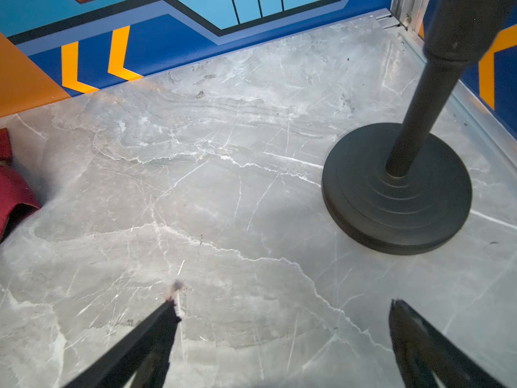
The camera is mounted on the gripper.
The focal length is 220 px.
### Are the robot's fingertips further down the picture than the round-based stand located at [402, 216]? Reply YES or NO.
YES.

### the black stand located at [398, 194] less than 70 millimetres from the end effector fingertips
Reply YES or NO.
NO

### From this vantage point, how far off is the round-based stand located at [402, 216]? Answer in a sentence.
The round-based stand located at [402, 216] sits about 162 millimetres away.

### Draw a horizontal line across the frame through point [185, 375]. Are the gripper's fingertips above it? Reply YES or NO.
YES.

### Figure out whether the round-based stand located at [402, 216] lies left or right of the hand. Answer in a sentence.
Pretty sure it's right.

